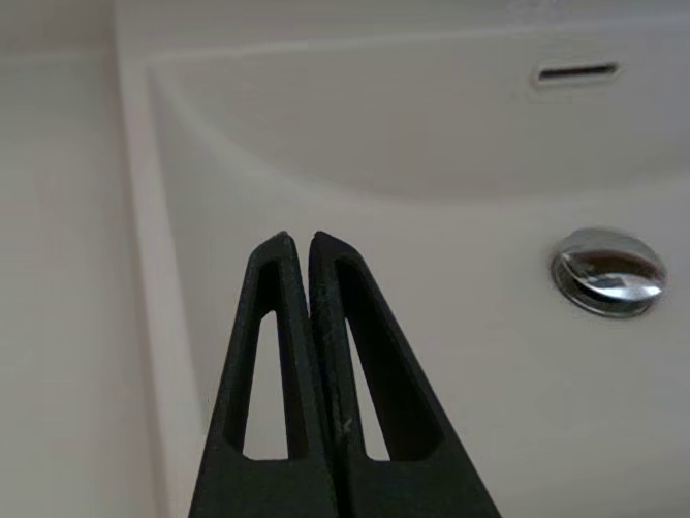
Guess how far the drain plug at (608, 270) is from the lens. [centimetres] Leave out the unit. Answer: 45.7
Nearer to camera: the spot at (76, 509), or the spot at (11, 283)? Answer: spot at (76, 509)
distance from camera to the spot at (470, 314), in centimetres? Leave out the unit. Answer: 42.6
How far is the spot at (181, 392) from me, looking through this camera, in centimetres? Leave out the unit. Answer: 22.9
